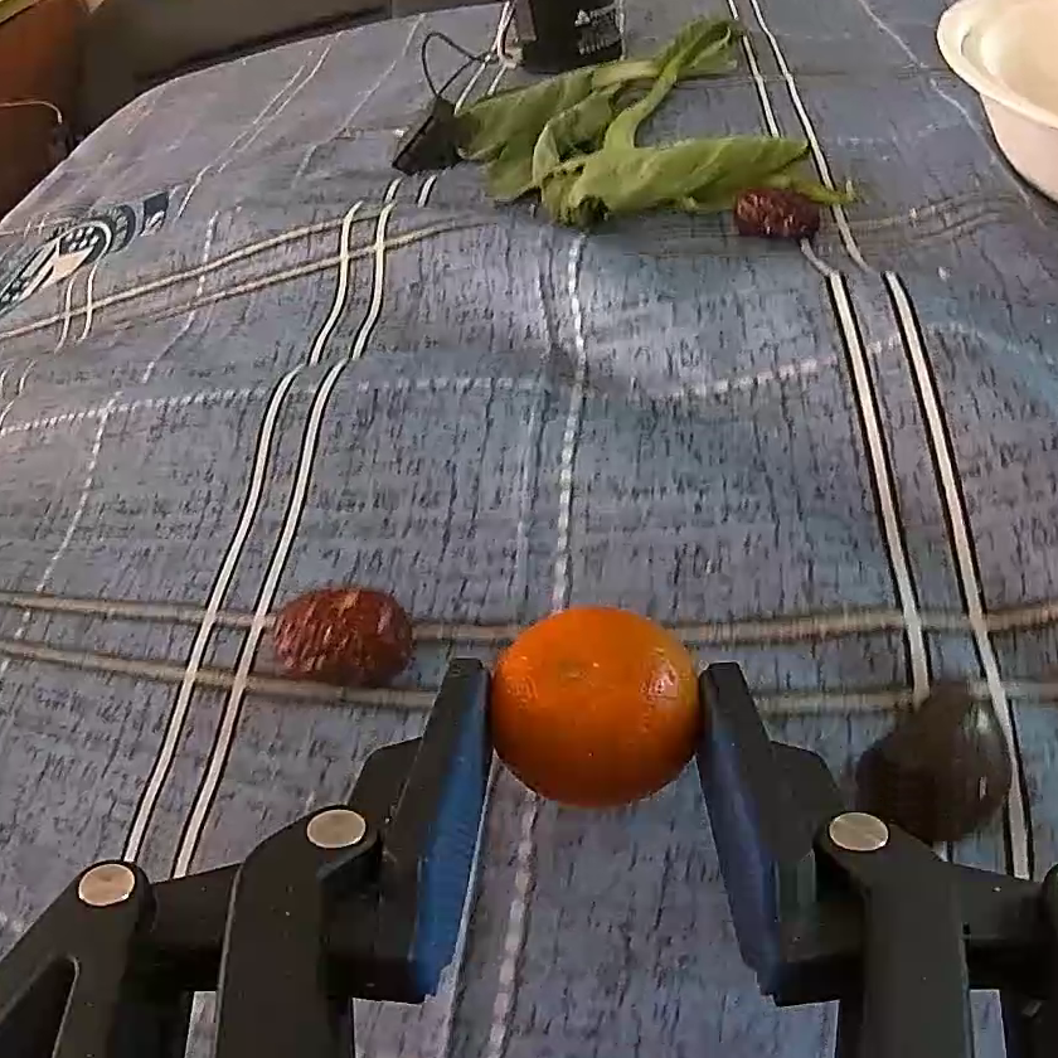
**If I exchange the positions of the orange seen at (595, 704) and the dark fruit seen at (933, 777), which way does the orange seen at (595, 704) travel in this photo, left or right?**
right

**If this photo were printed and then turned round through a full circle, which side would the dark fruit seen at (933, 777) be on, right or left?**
right

